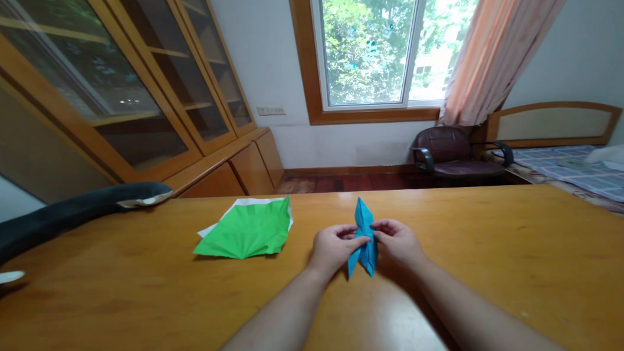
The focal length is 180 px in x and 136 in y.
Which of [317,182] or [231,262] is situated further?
[317,182]

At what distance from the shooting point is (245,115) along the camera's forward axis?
1.700 m

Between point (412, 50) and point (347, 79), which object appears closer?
point (412, 50)

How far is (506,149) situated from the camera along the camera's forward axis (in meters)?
1.143

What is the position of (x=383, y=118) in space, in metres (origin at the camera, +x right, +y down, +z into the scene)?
(0.662, -0.695, 1.593)

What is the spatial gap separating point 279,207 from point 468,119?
71.48 inches

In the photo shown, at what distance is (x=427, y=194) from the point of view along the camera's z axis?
56.5 cm

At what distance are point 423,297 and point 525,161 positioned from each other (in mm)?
1767

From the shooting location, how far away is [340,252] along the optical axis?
331 mm

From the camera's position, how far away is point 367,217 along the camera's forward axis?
381mm

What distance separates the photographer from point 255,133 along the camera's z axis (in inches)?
62.19

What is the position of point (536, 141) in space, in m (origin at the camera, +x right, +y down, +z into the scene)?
(2.072, -0.418, 1.416)

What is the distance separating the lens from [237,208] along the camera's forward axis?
60.4cm

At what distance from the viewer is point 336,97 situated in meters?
4.911

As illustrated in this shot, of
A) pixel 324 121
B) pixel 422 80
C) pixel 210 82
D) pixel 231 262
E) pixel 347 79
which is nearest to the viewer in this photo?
pixel 231 262

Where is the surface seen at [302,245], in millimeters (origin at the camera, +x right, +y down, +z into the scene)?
(-18, 215, 443)

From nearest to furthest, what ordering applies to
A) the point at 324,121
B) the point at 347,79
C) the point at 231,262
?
the point at 231,262, the point at 324,121, the point at 347,79

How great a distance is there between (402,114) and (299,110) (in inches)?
36.13

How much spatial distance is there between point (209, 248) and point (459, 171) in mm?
1483

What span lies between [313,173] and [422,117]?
129.2 cm

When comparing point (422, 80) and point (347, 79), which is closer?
point (347, 79)

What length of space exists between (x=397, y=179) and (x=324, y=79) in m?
1.349

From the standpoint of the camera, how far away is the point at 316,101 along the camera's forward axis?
1535 millimetres
